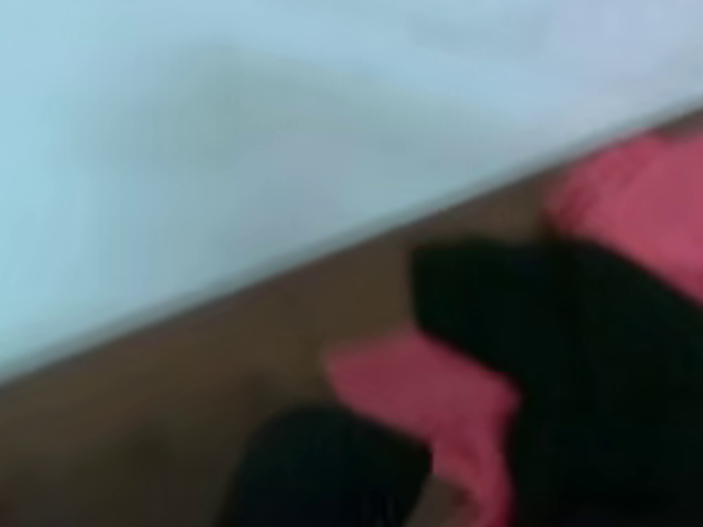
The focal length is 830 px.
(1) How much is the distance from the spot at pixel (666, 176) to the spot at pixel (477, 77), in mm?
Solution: 125
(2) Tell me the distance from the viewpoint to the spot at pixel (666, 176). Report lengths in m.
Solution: 0.504
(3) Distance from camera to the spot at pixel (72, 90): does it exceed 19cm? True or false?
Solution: true
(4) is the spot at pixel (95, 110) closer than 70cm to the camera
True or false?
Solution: true
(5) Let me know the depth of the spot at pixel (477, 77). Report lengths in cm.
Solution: 47.2
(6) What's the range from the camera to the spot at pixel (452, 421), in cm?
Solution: 44.4
